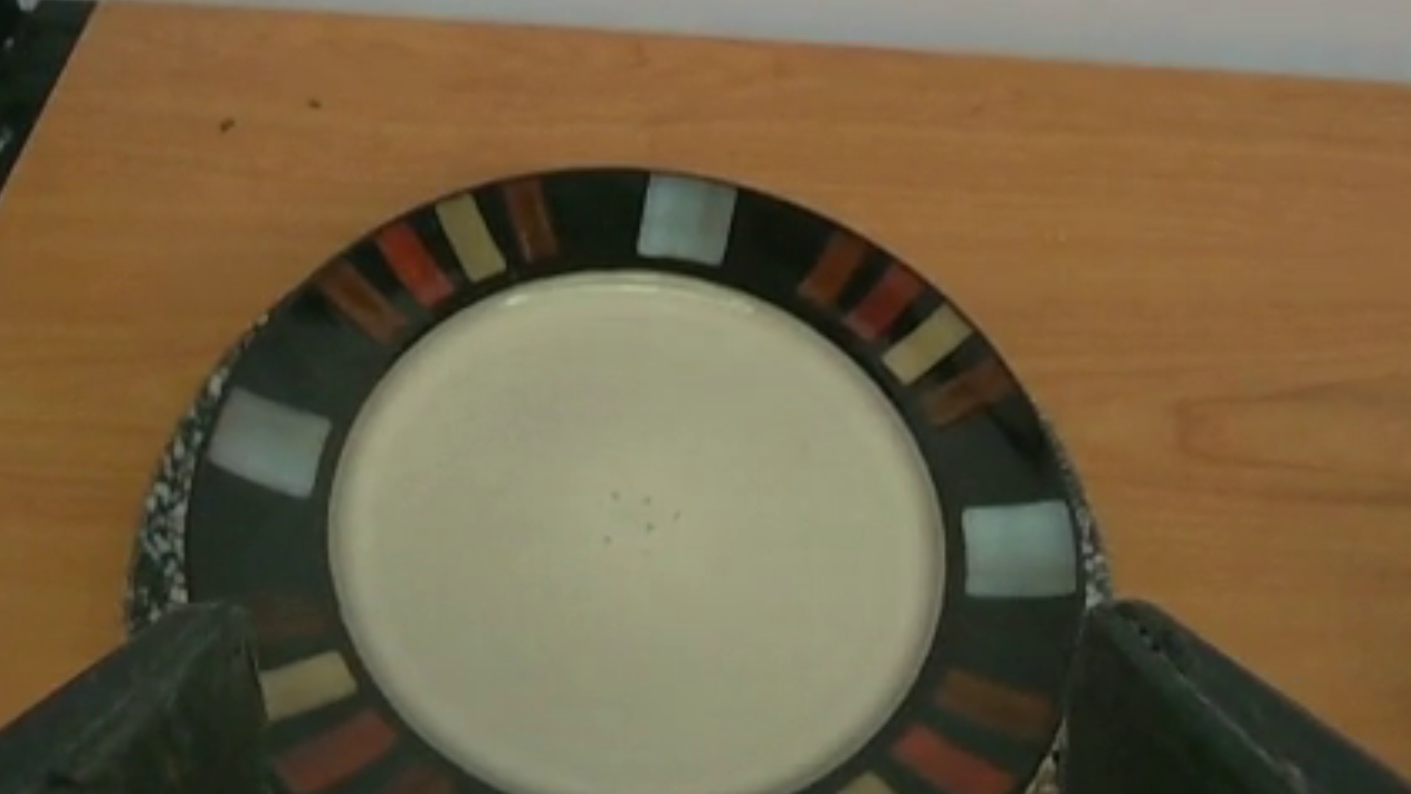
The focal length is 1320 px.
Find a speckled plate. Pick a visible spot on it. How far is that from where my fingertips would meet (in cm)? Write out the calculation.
Where the fingertips would meet: at (657, 684), depth ≈ 9.5 cm
Speckled plate: at (655, 544), depth ≈ 33.9 cm
Ahead = object depth − fingertip depth = 33.9 − 9.5 = 24.4 cm
Right of the fingertips ≈ 0.3 cm
Down from the fingertips ≈ 5.3 cm
Straight-line distance = √(ahead² + right² + down²) = √(24.4² + 0.3² + 5.3²) = 25.0 cm
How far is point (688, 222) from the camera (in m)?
0.40
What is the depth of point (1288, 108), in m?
0.57
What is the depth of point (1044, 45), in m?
0.59
